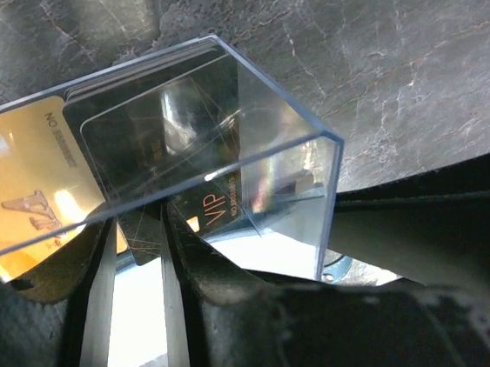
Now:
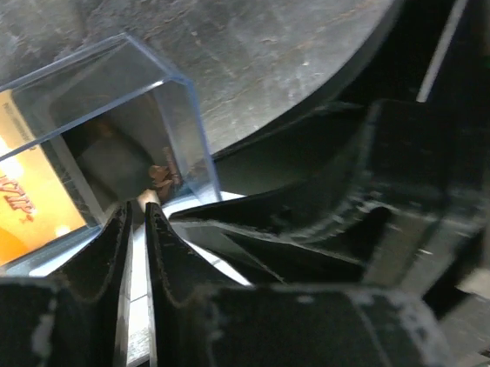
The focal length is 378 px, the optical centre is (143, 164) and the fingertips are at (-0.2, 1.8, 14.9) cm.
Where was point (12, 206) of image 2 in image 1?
[38, 229]
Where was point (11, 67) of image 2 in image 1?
[56, 72]
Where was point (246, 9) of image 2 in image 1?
[362, 13]
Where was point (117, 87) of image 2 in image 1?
[192, 101]
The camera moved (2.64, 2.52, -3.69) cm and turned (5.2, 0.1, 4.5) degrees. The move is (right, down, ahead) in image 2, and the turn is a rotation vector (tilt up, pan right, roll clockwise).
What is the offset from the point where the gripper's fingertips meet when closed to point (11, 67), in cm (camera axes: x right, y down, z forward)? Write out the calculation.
Same point in image 1: (56, 72)
Lens distortion: small
Without the rotation = (56, 72) rotated by (-5.2, -0.1, -4.5) degrees = (51, 115)
Parallax in y = 115 - 67 = 48 px
Pixels from centre = 115 - 164 = -49 px
Depth = (focal length · move down - pixels from centre · move ahead) / parallax = (378 · 2.52 - (-49) · (-3.69)) / 48 = (952.56 - 180.81) / 48 = 771.75 / 48 = 16.1 cm
Right of the camera = (x - centre x) · depth / focal length = (11 - 143) · 16.1 / 378 = -5.6 cm
Down from the camera = (y - centre y) · depth / focal length = (67 - 164) · 16.1 / 378 = -4.1 cm
Offset = (right, down, depth) - fingertips = (-5.6, -4.1, 16.1) - (-0.2, 1.8, 14.9) = (-5.4, -5.9, 1.2) cm
Is that point where the fingertips would close? no
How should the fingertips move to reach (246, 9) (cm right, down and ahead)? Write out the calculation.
Same point in image 1: (362, 13)
Lens distortion: small
Without the rotation = (362, 13) rotated by (-5.2, -0.1, -4.5) degrees = (343, 36)
Parallax in x = 343 - 246 = 97 px
Pixels from centre = 343 - 143 = 200 px
Depth = (focal length · move right - pixels from centre · move ahead) / parallax = (378 · 2.64 - 200 · (-3.69)) / 97 = (997.92 - (-738)) / 97 = 1735.92 / 97 = 17.9 cm
Right of the camera = (x - centre x) · depth / focal length = (246 - 143) · 17.9 / 378 = 4.9 cm
Down from the camera = (y - centre y) · depth / focal length = (9 - 164) · 17.9 / 378 = -7.3 cm
Offset = (right, down, depth) - fingertips = (4.9, -7.3, 17.9) - (-0.2, 1.8, 14.9) = (5.1, -9.1, 3.0) cm
Is that point where the fingertips would close? no
